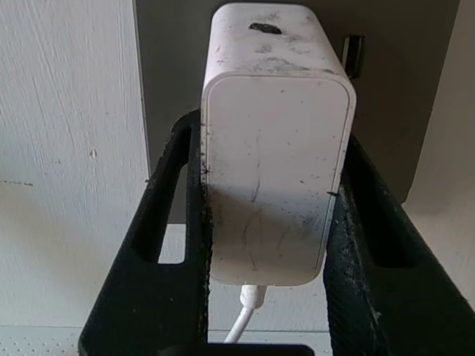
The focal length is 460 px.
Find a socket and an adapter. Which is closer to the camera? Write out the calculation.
Socket: at (177, 7), depth ≈ 12.2 cm
Adapter: at (276, 169), depth ≈ 9.6 cm
Comparison: 9.6 < 12.2
Closer to the camera: adapter
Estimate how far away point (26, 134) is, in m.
0.152
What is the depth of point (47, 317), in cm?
19.6
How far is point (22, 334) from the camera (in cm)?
19.5
